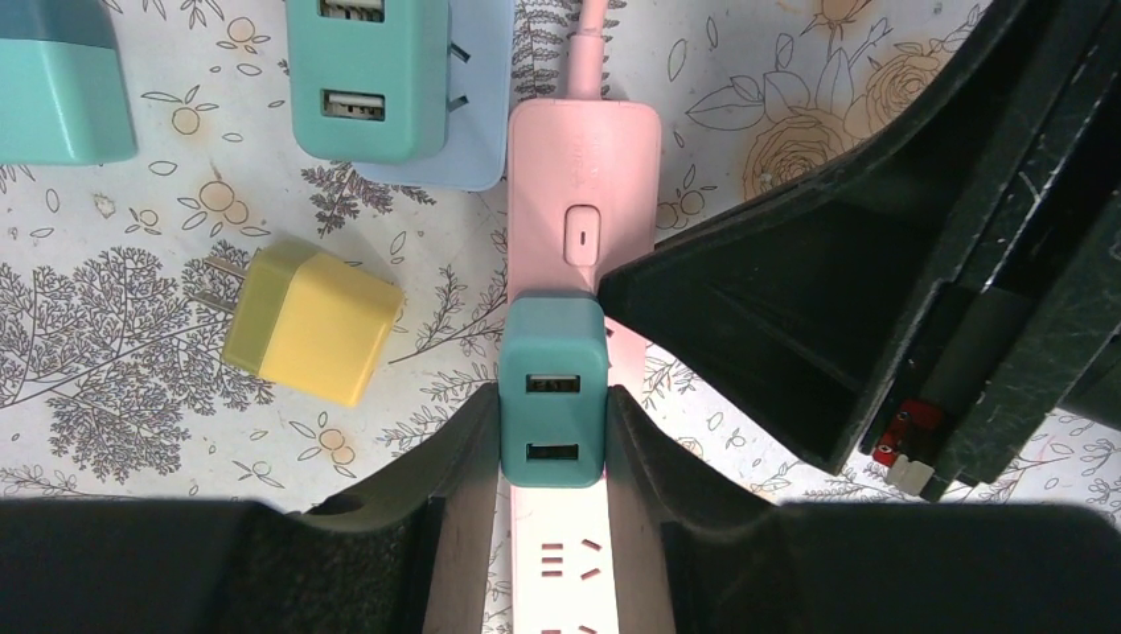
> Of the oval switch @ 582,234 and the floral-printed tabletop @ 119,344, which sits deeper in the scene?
The floral-printed tabletop lies farther out.
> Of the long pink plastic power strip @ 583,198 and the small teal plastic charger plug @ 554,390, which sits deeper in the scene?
The long pink plastic power strip lies farther out.
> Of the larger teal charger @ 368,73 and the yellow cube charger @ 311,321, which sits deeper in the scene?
The yellow cube charger lies farther out.
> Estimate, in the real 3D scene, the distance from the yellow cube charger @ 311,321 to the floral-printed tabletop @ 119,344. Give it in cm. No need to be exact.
9cm
